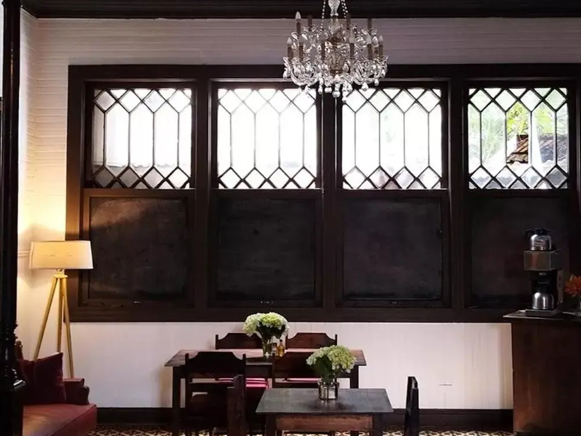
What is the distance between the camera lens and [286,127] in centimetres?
744

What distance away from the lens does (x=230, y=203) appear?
7435mm

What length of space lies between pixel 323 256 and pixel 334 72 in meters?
2.27

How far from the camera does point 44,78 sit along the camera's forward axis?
751cm

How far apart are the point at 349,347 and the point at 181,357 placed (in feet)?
5.67

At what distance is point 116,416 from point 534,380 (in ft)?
12.1

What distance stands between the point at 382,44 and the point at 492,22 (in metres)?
2.12

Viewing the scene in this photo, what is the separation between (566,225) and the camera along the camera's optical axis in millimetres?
7224

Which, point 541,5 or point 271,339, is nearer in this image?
point 271,339

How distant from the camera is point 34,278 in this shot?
7.43 metres

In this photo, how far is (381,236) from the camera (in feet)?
24.1

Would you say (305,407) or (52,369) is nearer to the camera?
(305,407)

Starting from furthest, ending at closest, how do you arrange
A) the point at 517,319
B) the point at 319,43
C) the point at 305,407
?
the point at 517,319
the point at 319,43
the point at 305,407

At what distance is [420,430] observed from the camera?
23.3 ft

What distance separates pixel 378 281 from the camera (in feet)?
24.1

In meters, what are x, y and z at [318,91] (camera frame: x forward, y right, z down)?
(7.22, 0.26, -1.15)

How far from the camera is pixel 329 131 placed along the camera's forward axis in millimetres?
7339

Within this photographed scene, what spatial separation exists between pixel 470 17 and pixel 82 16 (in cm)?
360

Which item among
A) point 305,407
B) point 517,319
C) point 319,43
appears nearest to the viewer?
point 305,407

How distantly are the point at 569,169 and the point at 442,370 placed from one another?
219 cm

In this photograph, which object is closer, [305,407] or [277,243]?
[305,407]

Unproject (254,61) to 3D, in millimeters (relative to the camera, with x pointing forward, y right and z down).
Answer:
(7392, -326, -1452)

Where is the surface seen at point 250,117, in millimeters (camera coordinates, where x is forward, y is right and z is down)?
(7465, -371, -934)
